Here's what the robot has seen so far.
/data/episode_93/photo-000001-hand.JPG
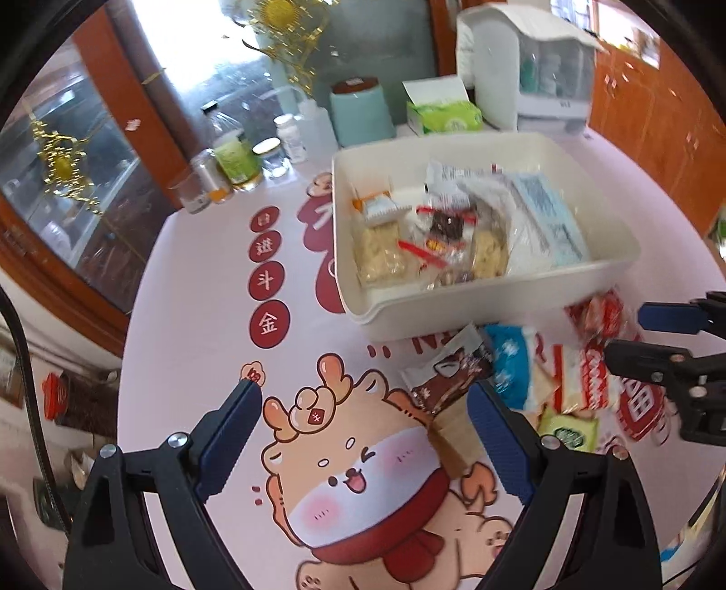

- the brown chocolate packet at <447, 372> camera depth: 0.226 metres
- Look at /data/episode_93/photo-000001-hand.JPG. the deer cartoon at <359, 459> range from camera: 0.221 metres
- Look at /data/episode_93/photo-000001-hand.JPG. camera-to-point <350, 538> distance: 0.182 metres
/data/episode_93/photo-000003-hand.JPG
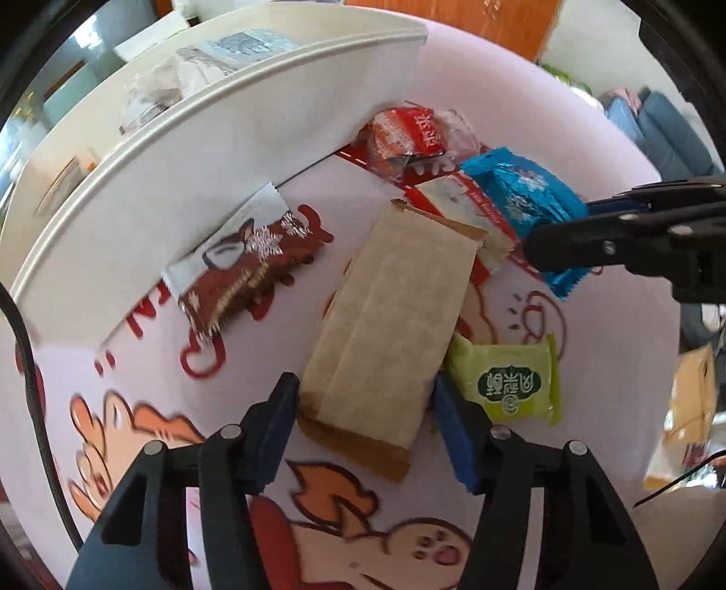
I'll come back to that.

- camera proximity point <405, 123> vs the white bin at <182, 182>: the white bin at <182, 182>
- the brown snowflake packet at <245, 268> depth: 0.126 metres
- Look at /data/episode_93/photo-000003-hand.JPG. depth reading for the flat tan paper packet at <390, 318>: 0.115 metres
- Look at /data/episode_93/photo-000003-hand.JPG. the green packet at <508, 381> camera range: 0.113 metres
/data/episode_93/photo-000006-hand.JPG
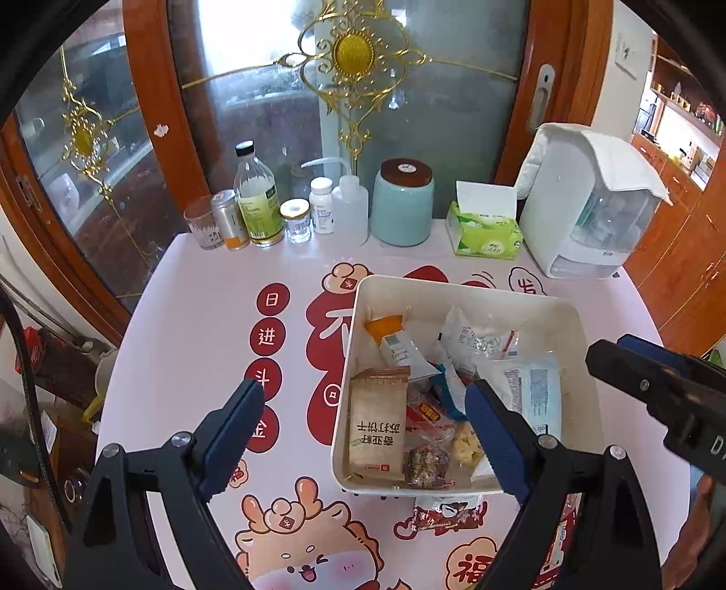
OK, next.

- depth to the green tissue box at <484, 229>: 0.436 metres
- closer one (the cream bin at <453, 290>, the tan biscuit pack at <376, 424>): the tan biscuit pack
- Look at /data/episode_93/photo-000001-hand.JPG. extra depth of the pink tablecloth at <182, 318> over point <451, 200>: 0.051 metres
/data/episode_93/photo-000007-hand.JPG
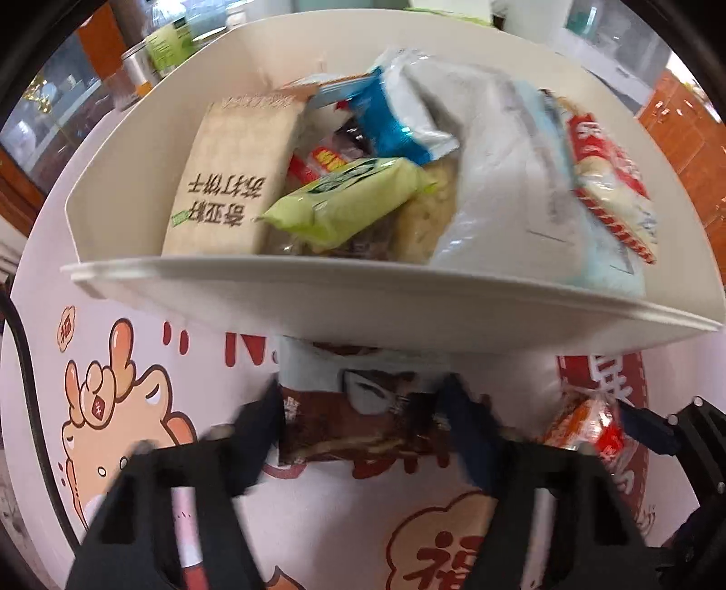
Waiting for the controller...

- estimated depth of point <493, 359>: 0.125 metres
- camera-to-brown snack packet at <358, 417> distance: 0.113 metres
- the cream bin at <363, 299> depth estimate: 0.057 metres
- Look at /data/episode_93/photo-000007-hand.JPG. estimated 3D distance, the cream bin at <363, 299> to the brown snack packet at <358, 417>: 0.074 metres
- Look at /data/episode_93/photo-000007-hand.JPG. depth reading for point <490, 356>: 0.125 metres
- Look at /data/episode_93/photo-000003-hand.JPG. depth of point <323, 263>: 0.144 metres
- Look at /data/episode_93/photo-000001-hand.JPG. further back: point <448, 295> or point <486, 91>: point <486, 91>
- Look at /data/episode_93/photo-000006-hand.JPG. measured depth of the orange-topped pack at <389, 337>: 0.349 metres
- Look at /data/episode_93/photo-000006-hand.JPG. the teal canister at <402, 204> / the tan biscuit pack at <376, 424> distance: 0.323 metres
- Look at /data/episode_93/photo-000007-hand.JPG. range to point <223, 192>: 0.111 metres
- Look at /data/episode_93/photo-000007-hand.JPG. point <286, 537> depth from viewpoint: 0.097 metres
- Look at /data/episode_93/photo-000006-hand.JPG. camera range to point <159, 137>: 0.340 metres
